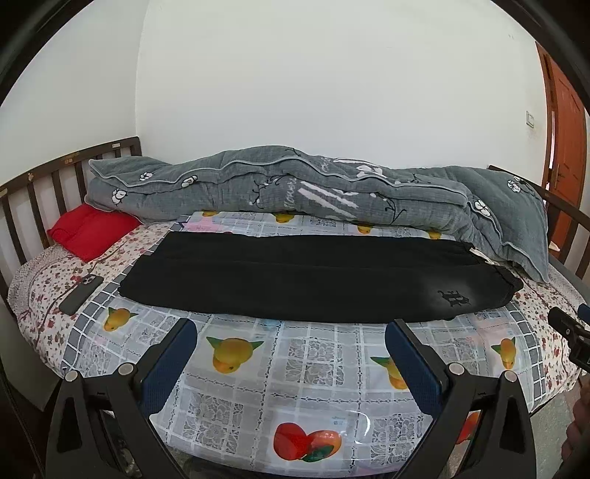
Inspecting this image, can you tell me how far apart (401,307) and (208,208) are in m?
0.647

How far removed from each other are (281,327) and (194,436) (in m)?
0.214

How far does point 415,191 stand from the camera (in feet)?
1.925

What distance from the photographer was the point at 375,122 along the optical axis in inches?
30.71

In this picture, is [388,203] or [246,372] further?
[388,203]

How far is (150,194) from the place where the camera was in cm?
67.9

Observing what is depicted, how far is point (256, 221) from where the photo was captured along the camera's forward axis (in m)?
0.672

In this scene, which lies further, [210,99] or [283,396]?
[210,99]

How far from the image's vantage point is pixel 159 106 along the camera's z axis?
0.818 metres

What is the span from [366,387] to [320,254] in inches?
13.25

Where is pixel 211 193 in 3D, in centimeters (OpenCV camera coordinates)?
(-26.8, -21.3, 72.1)

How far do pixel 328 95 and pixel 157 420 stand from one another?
3.570 ft

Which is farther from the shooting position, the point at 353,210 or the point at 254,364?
the point at 353,210

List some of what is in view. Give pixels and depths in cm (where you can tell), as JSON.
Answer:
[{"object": "pants", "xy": [313, 280], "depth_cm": 42.5}, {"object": "red pillow", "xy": [92, 230]}, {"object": "phone", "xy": [79, 293]}, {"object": "grey quilt", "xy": [295, 192], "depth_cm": 64.4}, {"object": "bed", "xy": [317, 372], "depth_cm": 27.6}]

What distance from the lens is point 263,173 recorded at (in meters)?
0.707

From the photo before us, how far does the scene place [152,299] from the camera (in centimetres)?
37.4

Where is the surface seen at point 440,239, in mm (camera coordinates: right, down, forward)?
(472, -54, 609)

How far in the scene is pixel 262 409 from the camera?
0.236m
